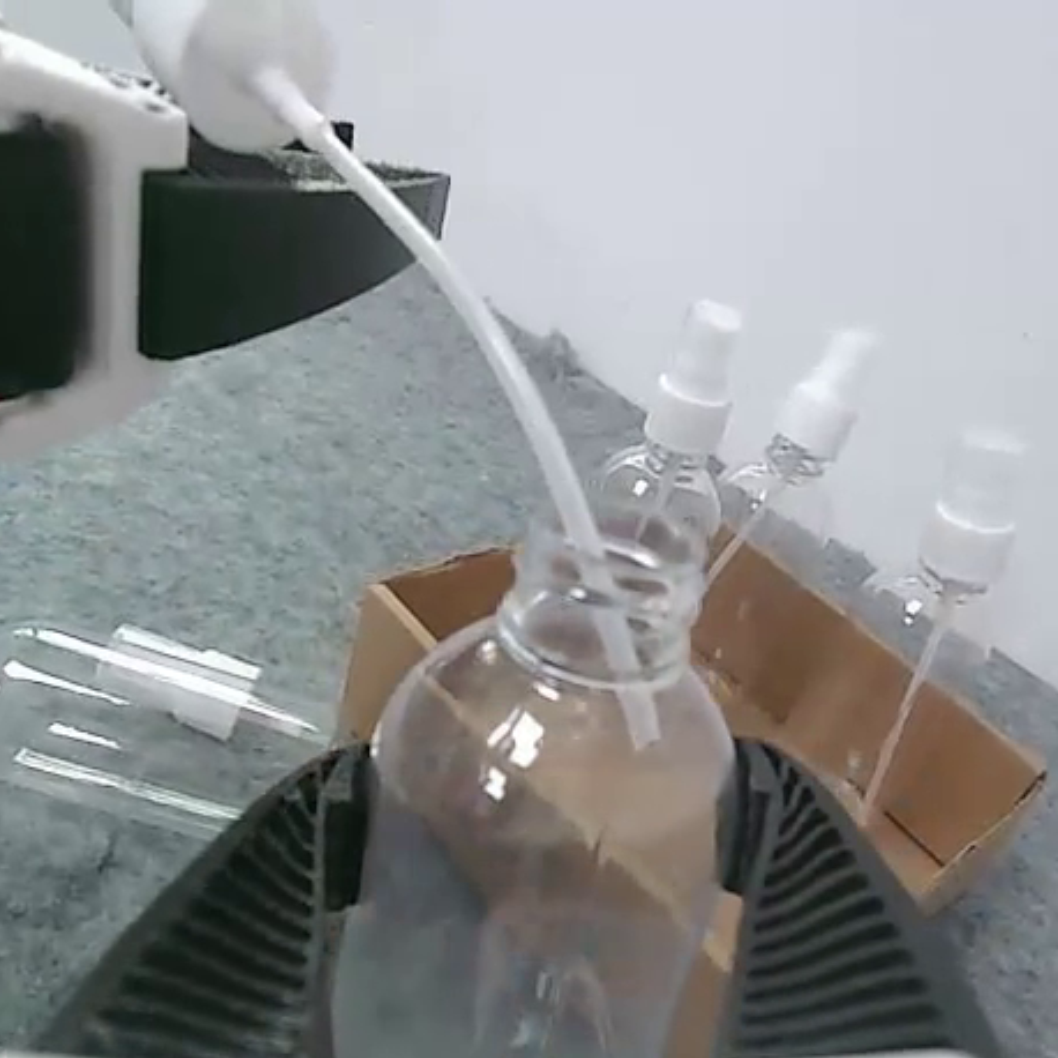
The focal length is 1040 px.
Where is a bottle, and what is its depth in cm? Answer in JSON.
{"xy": [527, 922], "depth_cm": 11.7}
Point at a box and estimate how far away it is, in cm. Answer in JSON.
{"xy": [805, 682], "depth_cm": 37.7}
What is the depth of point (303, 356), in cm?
52.7
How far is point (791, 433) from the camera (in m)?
0.323
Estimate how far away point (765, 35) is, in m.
0.504
